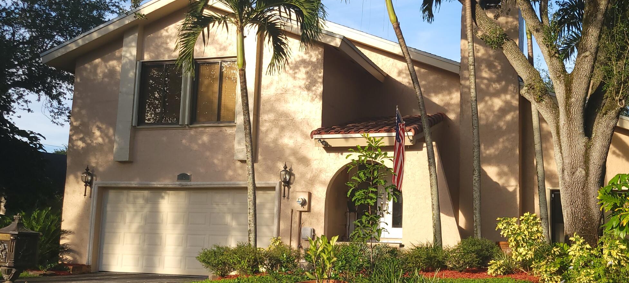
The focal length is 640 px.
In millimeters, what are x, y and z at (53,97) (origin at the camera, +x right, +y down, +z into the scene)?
(-9158, -1565, 23439)

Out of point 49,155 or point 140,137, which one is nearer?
point 140,137

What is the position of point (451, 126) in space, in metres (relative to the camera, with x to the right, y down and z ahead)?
(3.41, -0.36, 15.56)

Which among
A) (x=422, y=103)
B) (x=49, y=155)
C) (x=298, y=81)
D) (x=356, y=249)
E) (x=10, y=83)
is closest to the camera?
(x=356, y=249)

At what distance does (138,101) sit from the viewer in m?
16.1

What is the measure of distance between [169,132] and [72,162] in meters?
2.72

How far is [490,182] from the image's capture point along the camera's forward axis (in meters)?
14.2

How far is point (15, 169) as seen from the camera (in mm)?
20172

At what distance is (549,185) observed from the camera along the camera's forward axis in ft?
46.7

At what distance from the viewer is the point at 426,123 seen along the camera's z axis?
41.4 ft

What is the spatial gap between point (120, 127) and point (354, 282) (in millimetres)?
9828

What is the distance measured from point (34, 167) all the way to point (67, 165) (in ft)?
16.3

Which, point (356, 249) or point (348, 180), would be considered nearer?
point (356, 249)

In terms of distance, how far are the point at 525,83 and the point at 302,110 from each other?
5429 millimetres

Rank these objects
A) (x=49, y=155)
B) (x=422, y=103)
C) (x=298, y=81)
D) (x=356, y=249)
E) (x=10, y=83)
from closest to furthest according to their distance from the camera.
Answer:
(x=356, y=249)
(x=422, y=103)
(x=298, y=81)
(x=10, y=83)
(x=49, y=155)

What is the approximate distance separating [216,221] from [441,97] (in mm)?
6269

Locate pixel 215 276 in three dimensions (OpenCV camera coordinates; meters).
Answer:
(-1.91, 2.63, 12.63)

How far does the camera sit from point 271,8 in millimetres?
12749

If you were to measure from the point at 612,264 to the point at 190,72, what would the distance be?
8.48 m

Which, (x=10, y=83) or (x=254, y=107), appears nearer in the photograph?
(x=254, y=107)

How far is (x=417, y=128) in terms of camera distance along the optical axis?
43.6ft

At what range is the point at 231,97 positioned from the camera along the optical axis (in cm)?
1535

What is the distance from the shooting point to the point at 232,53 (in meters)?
15.3
